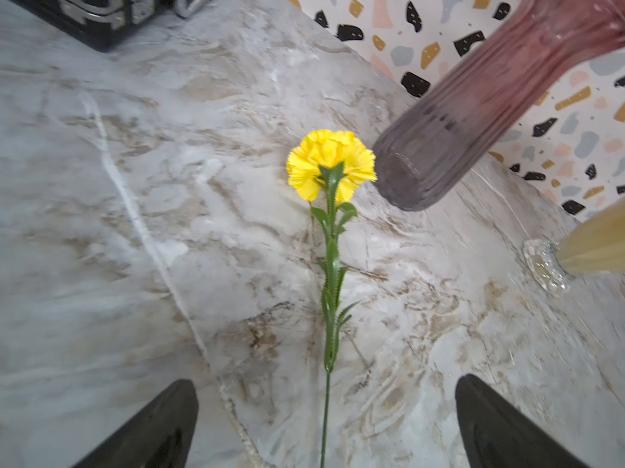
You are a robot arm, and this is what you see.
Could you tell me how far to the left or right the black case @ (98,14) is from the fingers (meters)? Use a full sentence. Relative to the jaws, the side-to-side position of the black case @ (98,14) is 0.162 metres left.
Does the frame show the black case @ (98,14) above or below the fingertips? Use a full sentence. The black case @ (98,14) appears above the fingertips in the frame.
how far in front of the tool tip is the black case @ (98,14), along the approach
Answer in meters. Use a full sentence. Moving straight along its axis, the tool tip reaches the level of the black case @ (98,14) after 0.179 metres.
